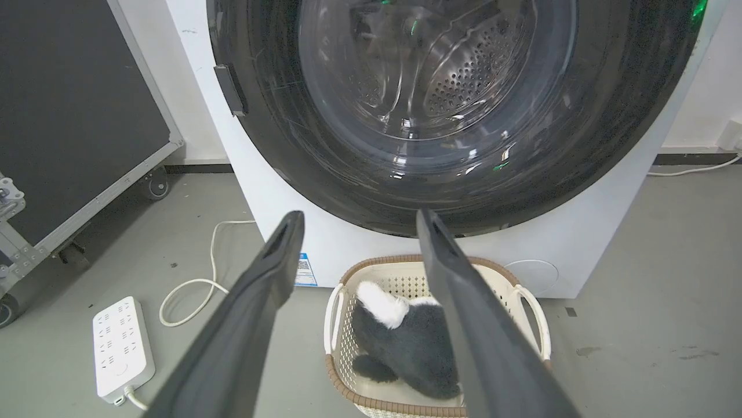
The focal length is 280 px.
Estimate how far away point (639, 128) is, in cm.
28.5
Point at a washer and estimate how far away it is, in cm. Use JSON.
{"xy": [567, 249], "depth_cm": 46.2}
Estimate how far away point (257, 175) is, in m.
0.45
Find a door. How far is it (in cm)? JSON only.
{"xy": [266, 115], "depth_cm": 36.2}
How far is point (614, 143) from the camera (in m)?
0.30
